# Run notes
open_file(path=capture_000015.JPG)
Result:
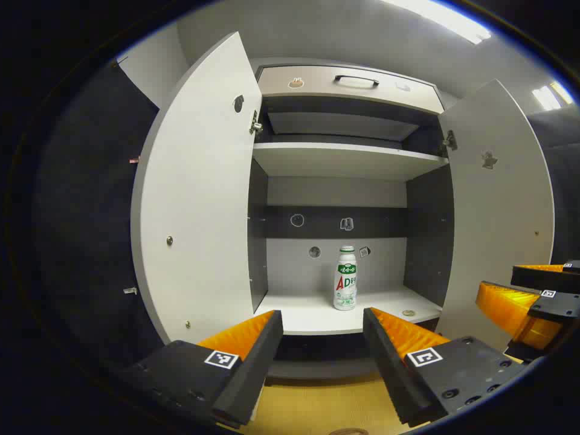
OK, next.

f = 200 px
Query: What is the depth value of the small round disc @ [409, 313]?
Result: I'd estimate 36.5 centimeters.
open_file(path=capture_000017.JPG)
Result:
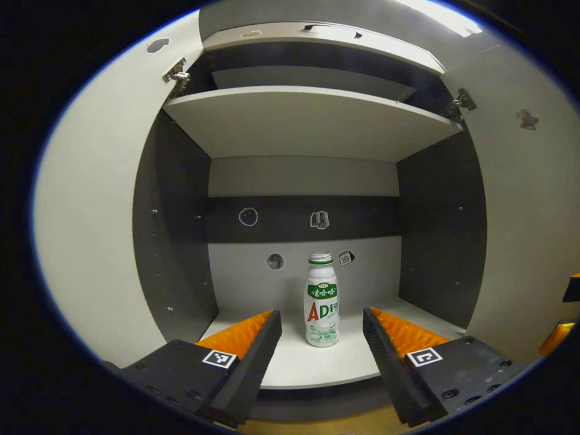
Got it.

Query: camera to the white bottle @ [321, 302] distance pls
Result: 27.4 centimeters or so.
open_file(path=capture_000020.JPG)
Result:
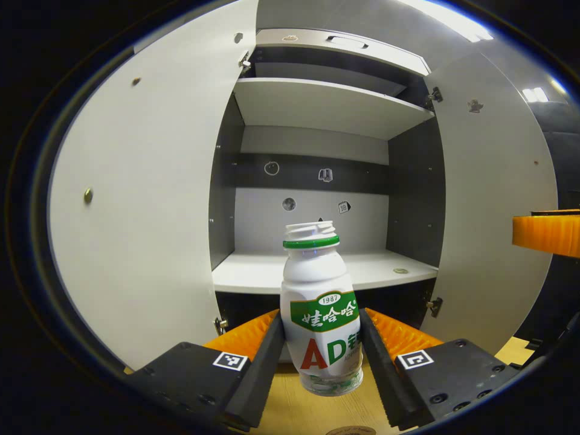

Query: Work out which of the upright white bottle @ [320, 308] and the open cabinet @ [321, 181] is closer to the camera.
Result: The upright white bottle is closer to the camera.
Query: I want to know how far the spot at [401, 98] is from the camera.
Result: Close to 44.7 centimeters.
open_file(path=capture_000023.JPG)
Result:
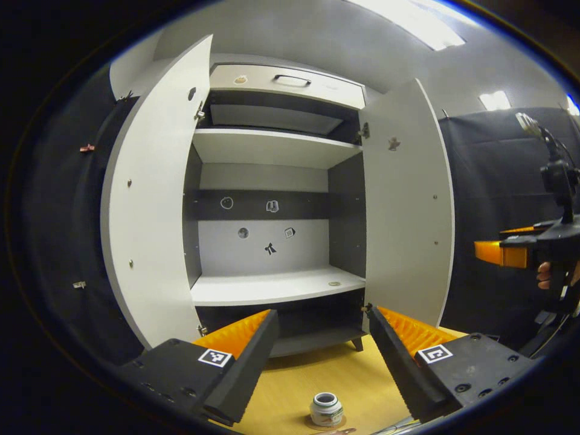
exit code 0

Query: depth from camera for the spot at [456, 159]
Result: 81.7 centimeters, roughly.
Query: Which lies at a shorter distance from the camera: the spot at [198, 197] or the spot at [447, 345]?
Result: The spot at [447, 345] is nearer.
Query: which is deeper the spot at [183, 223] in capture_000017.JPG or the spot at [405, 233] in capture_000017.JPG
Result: Looks like the spot at [405, 233] in capture_000017.JPG.
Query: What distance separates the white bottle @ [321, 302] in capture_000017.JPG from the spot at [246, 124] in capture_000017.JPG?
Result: Close to 35.6 centimeters.
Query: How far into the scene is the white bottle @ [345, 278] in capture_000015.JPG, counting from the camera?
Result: I'd estimate 45.1 centimeters.
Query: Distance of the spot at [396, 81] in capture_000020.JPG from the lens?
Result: 38.4 centimeters from the camera.
